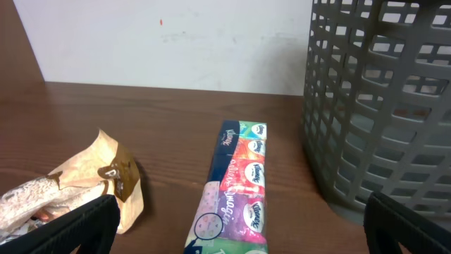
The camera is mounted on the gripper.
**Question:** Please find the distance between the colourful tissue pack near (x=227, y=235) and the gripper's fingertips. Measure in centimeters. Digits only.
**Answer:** 12.3

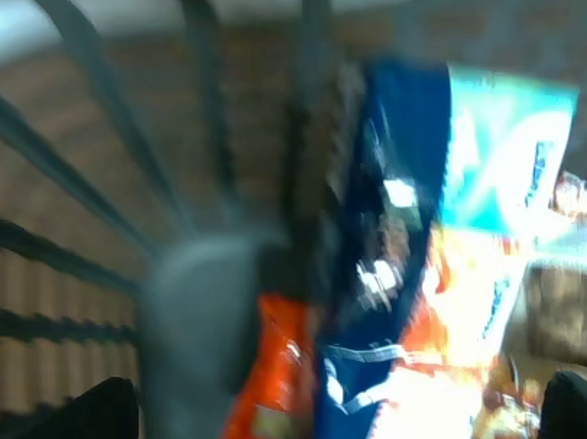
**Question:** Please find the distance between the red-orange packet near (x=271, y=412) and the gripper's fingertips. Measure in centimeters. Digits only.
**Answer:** 16.3

